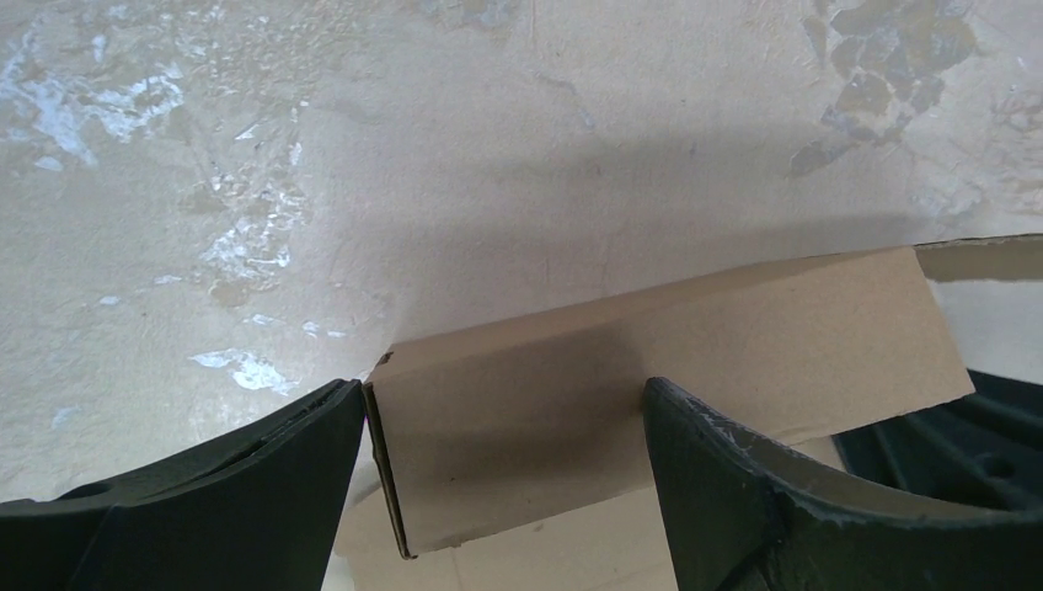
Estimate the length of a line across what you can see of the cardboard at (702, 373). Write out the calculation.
Actual size ≈ 17.7 cm
Opposite edges: (377, 457), (940, 312)
Apparent size = √((940 − 377)² + (457 − 312)²) = 581 px
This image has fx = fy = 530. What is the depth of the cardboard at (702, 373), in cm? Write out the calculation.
Depth = focal length × actual size / apparent size = 530 × 17.7 / 581 = 16.1 cm
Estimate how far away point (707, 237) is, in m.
0.25
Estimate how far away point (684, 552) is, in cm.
11.2
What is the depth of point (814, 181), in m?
0.26
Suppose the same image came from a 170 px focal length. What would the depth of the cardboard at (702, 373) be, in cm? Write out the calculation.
Depth = focal length × actual size / apparent size = 170 × 17.7 / 581 = 5.2 cm
